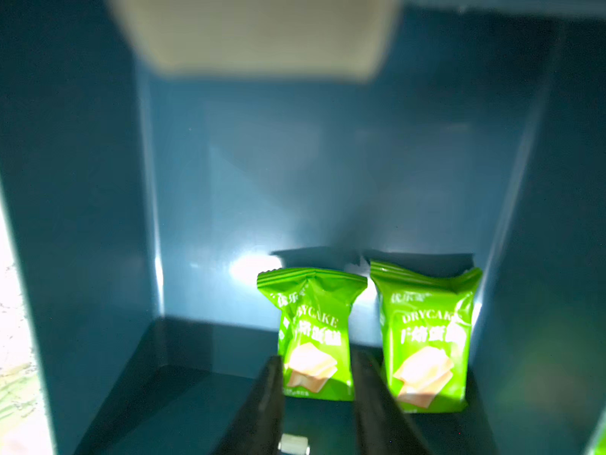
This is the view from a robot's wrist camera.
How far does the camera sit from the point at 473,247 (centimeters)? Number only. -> 12.3
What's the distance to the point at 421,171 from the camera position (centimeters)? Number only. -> 11.8
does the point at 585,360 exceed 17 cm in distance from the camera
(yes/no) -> No.
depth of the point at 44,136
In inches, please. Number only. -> 3.7
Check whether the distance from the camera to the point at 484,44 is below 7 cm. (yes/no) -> No.
